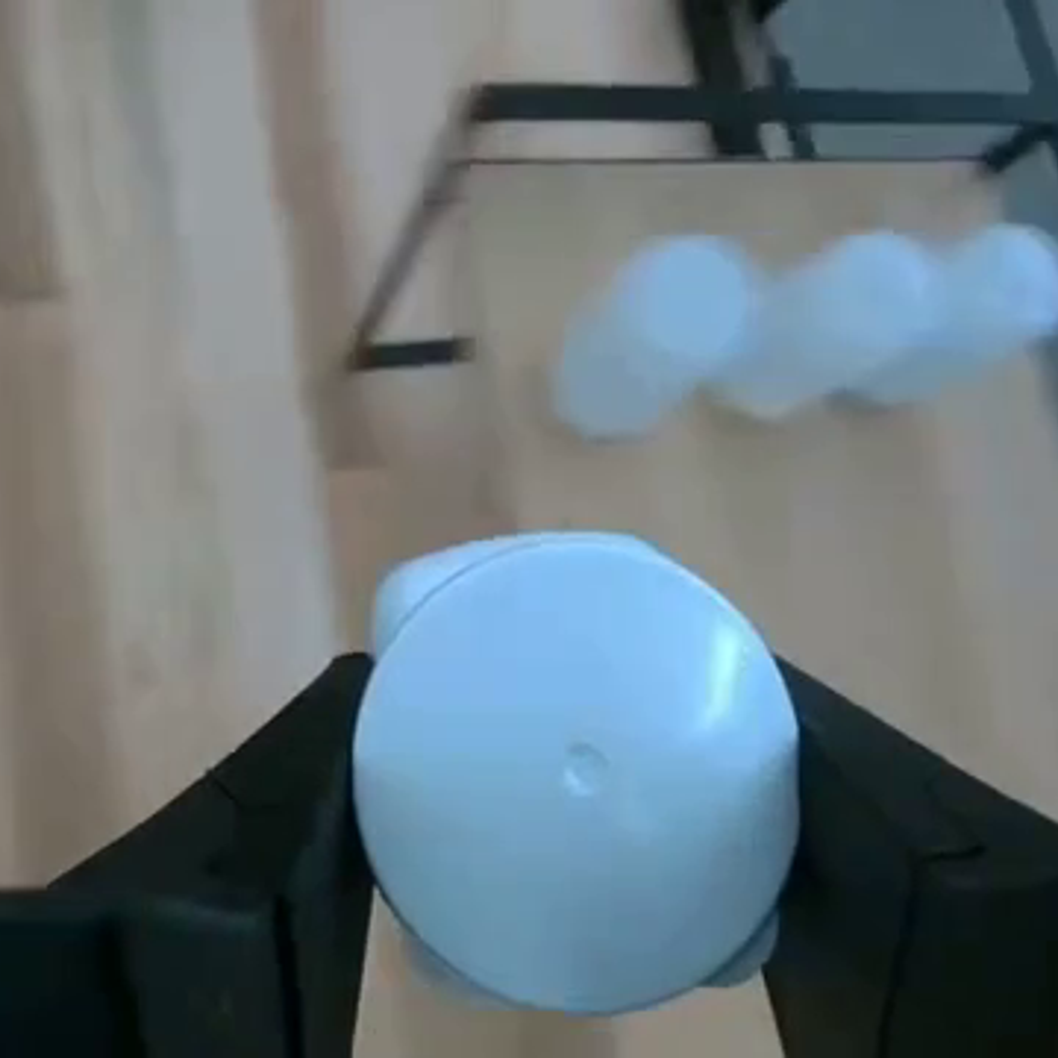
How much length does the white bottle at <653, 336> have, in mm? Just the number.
64
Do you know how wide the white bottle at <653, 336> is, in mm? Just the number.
32
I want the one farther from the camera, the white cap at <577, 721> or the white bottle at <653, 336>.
white bottle
